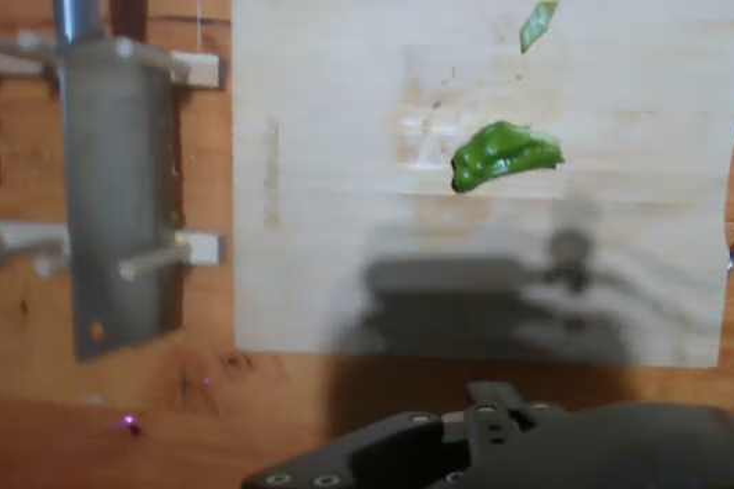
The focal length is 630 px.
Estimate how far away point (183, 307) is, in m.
0.45
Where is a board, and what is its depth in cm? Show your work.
Location: (348, 250)
Opposite edges: (233, 184), (726, 184)
Apparent span = 726 − 233 = 493 px
True span ≈ 32.4 cm
Depth = focal length × true span / apparent span = 630 × 32.4 / 493 = 41.4 cm
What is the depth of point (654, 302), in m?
0.42
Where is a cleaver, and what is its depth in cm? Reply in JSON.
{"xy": [118, 209], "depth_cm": 37.3}
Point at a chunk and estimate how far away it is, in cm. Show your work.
Location: (502, 150)
Opposite edges: (451, 165), (550, 137)
Apparent span = √((550 − 451)² + (165 − 137)²) = 103 px
True span ≈ 6.4 cm
Depth = focal length × true span / apparent span = 630 × 6.4 / 103 = 39.1 cm
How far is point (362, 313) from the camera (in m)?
0.43
